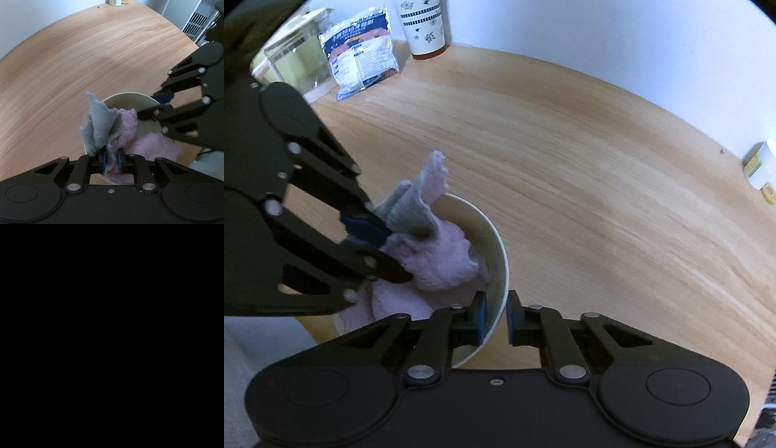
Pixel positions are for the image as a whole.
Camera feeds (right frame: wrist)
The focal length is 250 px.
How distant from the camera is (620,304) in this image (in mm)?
185

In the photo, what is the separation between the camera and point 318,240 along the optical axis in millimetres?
93

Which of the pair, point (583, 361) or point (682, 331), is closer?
point (583, 361)

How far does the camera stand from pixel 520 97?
0.292 metres

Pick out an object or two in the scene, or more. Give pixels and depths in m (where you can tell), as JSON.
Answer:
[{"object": "foil snack bag", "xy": [362, 58], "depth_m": 0.308}, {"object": "cloth", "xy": [438, 255], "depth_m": 0.150}, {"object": "small jar", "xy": [758, 165]}, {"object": "patterned paper cup", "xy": [424, 27], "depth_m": 0.306}, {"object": "clear container", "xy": [296, 65]}]

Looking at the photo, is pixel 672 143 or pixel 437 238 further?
pixel 672 143

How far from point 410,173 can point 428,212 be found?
0.479ft

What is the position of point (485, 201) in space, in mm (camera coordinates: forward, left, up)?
(233, 9, 35)

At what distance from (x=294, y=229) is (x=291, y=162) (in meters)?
0.035

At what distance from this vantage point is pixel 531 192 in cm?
23.3

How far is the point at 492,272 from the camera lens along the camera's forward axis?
14.5cm

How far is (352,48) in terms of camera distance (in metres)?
0.294

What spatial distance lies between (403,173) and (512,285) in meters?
0.162

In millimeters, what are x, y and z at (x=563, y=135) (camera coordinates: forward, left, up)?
(259, -74, 113)

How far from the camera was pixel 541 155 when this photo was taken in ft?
0.819

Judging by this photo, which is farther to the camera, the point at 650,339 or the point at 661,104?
the point at 661,104

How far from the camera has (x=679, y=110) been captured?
0.259m

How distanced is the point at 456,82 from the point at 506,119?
0.389 ft
